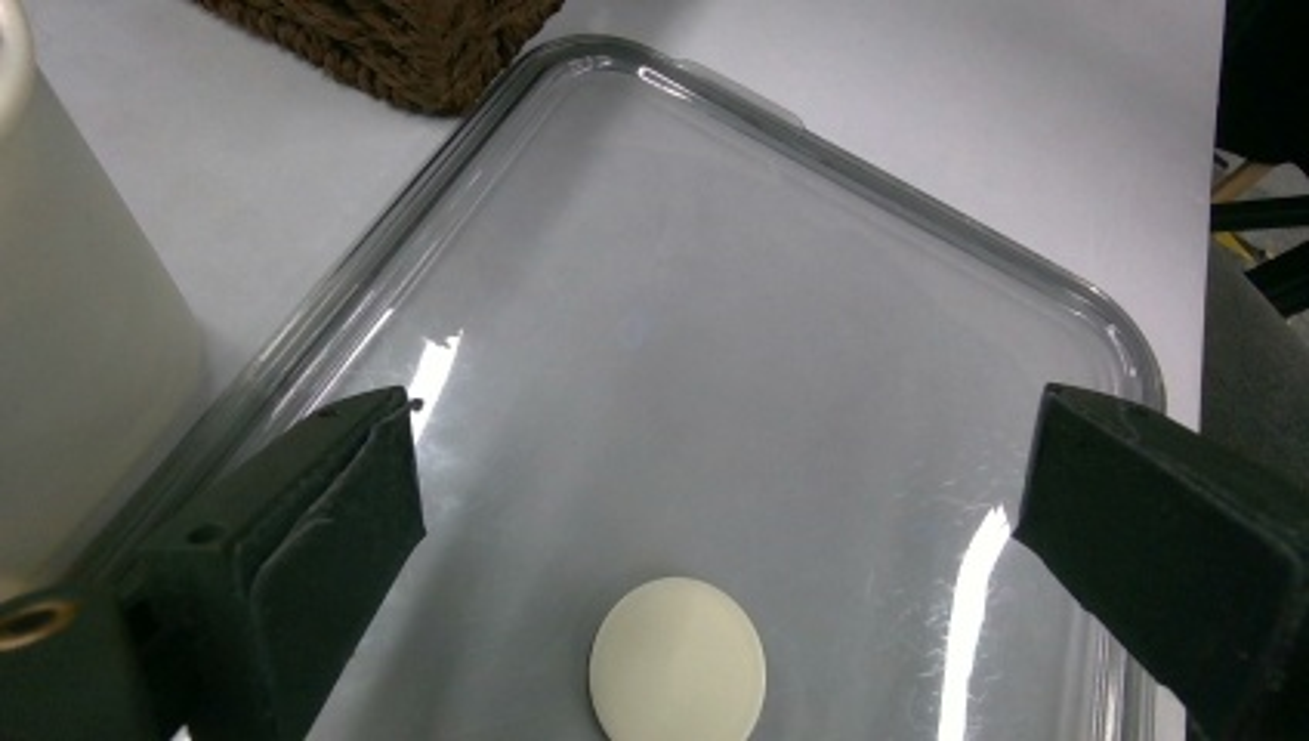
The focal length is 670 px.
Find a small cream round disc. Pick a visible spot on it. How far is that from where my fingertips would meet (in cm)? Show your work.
Where the fingertips would meet: at (712, 415), depth ≈ 11.4 cm
Small cream round disc: at (680, 649), depth ≈ 13.0 cm
Forward = object depth - fingertip depth = 13.0 - 11.4 = 1.6 cm
Right of the fingertips ≈ -0.5 cm
Down from the fingertips ≈ 4.7 cm
Straight-line distance = sqrt(forward^2 + right^2 + down^2) = sqrt(1.6^2 + (-0.5)^2 + 4.7^2) = 5.0 cm
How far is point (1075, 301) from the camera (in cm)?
20.1
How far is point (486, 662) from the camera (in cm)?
12.5
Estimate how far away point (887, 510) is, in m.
0.159
